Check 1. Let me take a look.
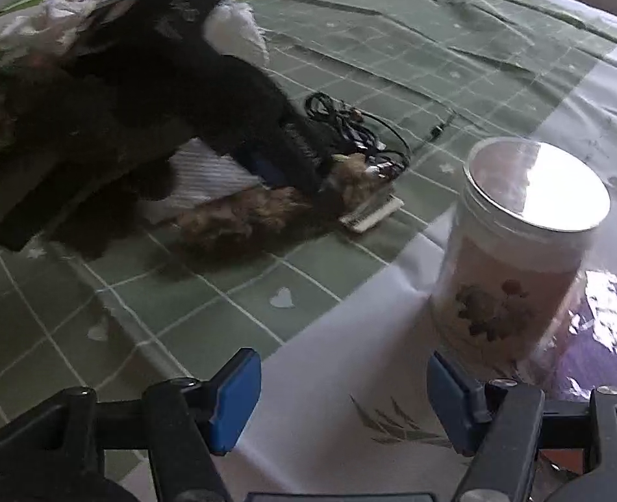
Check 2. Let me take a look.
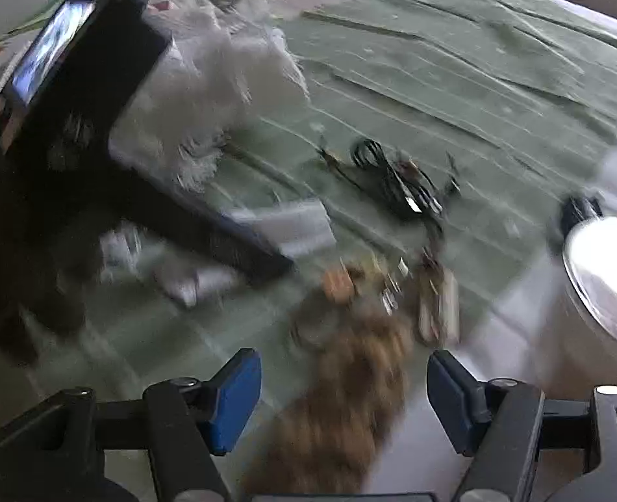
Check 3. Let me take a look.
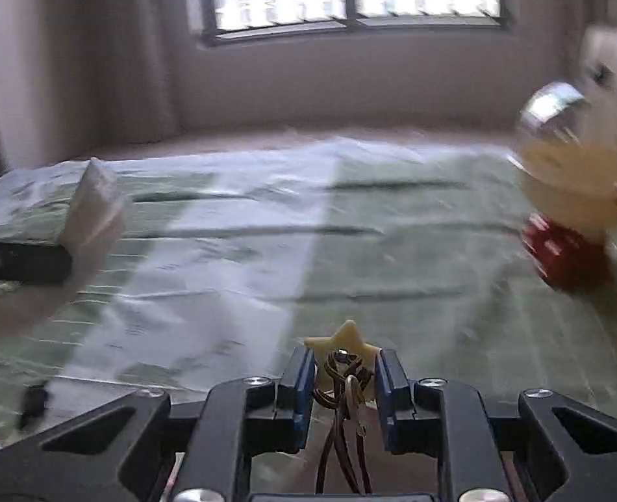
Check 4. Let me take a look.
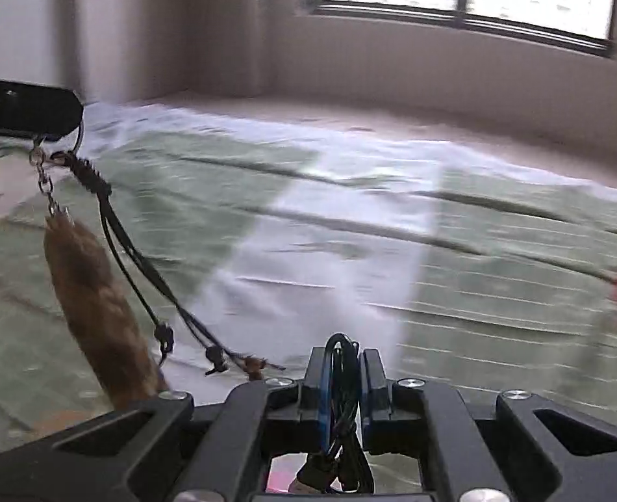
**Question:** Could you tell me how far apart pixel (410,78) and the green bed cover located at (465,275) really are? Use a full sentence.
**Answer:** The direct distance between pixel (410,78) and the green bed cover located at (465,275) works out to 1.469 m.

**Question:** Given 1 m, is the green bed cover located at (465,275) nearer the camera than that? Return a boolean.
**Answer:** true

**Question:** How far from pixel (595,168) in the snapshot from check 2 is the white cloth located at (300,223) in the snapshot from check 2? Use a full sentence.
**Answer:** Measured in 3D, the distance from the white cloth located at (300,223) in the snapshot from check 2 to pixel (595,168) in the snapshot from check 2 is 0.294 m.

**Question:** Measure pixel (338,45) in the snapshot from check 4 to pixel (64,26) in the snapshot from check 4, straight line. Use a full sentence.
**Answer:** The actual distance between pixel (338,45) in the snapshot from check 4 and pixel (64,26) in the snapshot from check 4 is close to 1.164 m.

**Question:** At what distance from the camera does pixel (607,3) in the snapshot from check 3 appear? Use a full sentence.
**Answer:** Pixel (607,3) in the snapshot from check 3 lies at roughly 1.367 m from the camera.

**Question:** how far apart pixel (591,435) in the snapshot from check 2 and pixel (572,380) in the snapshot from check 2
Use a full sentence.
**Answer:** Taking depth into account, pixel (591,435) in the snapshot from check 2 and pixel (572,380) in the snapshot from check 2 are 0.120 m apart.

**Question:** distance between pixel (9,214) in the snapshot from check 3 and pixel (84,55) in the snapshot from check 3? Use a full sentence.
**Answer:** The 3D distance between pixel (9,214) in the snapshot from check 3 and pixel (84,55) in the snapshot from check 3 comes to 1.265 m.

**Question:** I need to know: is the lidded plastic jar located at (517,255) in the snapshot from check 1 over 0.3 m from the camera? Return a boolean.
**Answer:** false

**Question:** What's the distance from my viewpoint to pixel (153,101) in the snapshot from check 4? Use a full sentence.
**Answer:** From the lens, pixel (153,101) in the snapshot from check 4 is about 2.029 m away.

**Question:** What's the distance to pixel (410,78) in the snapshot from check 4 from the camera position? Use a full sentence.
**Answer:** The camera is separated from pixel (410,78) in the snapshot from check 4 by 1.951 m.

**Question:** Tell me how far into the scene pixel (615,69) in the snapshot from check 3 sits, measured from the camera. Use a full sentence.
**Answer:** Pixel (615,69) in the snapshot from check 3 has a depth from the camera of 0.792 m.

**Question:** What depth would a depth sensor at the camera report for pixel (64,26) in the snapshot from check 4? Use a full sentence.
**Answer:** The range from the camera to pixel (64,26) in the snapshot from check 4 is 1.540 m.

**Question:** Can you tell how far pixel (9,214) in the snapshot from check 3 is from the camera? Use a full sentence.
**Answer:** From the lens, pixel (9,214) in the snapshot from check 3 is about 1.115 m away.

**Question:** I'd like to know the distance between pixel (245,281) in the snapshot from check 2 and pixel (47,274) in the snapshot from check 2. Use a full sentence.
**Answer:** The distance from pixel (245,281) in the snapshot from check 2 to pixel (47,274) in the snapshot from check 2 is 0.138 m.

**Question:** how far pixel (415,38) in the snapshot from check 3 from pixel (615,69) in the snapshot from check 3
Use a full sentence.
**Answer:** Going straight from pixel (415,38) in the snapshot from check 3 to pixel (615,69) in the snapshot from check 3 covers 1.158 m.

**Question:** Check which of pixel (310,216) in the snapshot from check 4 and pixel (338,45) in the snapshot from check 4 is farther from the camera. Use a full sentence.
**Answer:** Of pixel (310,216) in the snapshot from check 4 and pixel (338,45) in the snapshot from check 4, the one sitting further away is pixel (338,45) in the snapshot from check 4.

